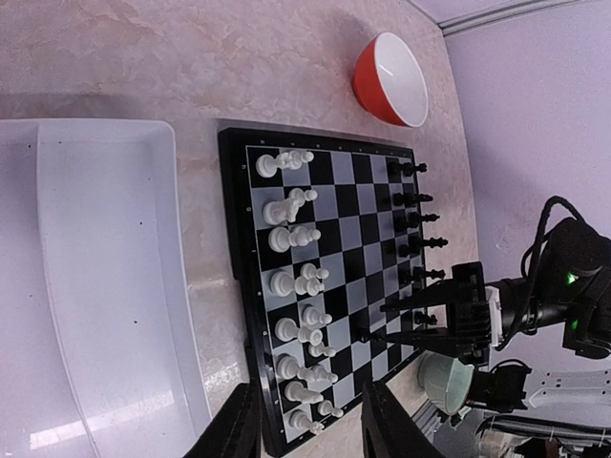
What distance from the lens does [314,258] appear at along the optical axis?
0.29 m

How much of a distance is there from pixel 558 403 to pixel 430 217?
40.9 cm

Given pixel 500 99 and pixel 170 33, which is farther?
pixel 500 99

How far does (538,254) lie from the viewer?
0.27 meters

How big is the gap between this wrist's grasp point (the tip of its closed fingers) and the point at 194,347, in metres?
0.12

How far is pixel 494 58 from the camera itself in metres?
0.63

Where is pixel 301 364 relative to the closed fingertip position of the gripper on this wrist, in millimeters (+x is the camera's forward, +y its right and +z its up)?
(181, -6, -65)

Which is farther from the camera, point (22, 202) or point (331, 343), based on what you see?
point (331, 343)

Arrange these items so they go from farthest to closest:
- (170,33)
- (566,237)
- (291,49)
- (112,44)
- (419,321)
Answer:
(419,321), (291,49), (566,237), (170,33), (112,44)

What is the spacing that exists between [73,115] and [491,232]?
2.607 feet

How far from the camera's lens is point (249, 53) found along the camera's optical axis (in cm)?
27.0

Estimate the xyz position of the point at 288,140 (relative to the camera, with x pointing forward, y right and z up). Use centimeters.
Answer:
(27.8, -1.5, 7.5)

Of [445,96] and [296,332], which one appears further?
[445,96]

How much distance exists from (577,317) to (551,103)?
1.756 feet

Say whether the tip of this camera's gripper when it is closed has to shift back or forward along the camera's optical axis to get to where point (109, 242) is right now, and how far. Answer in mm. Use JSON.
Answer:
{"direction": "forward", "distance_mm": 93}

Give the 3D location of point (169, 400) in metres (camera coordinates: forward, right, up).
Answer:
(0.205, -0.097, -0.121)

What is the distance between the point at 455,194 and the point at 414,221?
236 mm

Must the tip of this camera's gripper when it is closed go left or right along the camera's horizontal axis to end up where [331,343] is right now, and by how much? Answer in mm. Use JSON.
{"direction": "right", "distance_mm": 22}

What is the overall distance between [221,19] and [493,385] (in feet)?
2.23

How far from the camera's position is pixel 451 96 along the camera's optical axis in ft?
2.00

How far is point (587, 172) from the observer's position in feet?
1.73

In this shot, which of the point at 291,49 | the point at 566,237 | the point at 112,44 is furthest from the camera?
the point at 291,49

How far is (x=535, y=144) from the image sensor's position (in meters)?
0.60

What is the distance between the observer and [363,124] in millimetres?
382

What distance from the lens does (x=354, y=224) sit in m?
0.33

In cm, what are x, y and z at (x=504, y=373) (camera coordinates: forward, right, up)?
(50.2, 35.9, -26.1)

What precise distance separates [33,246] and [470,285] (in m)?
0.34
